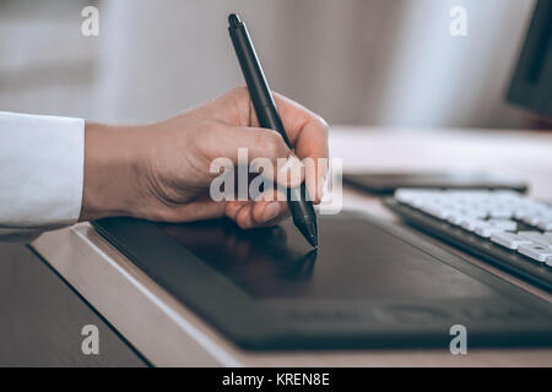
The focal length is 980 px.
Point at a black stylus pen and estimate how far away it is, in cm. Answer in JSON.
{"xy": [270, 121], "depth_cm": 57.0}
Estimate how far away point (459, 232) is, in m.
0.56
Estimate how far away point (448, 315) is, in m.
0.43
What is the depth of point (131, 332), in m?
0.45
